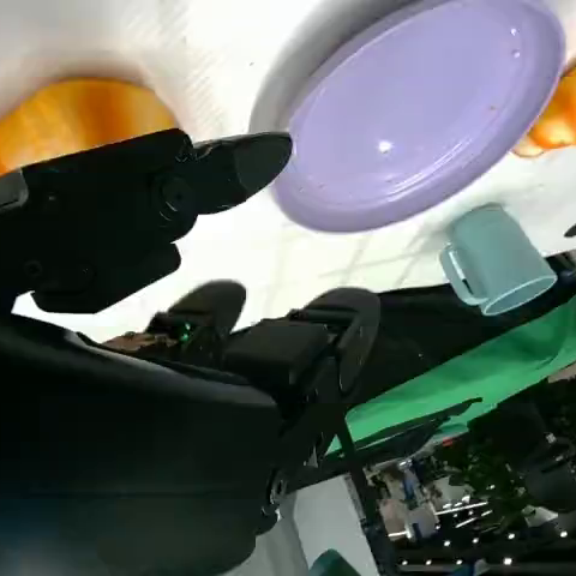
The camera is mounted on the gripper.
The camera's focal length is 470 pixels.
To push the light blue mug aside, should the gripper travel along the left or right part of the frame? right
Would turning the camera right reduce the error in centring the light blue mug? yes
